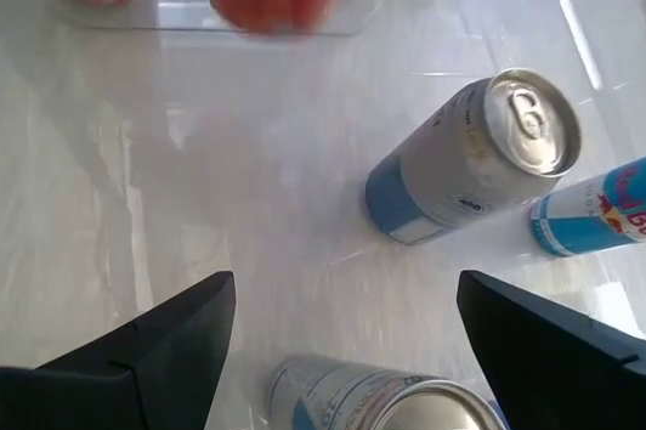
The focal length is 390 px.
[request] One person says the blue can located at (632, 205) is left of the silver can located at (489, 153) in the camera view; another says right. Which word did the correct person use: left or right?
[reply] right
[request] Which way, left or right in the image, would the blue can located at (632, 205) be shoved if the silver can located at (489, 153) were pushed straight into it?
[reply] right
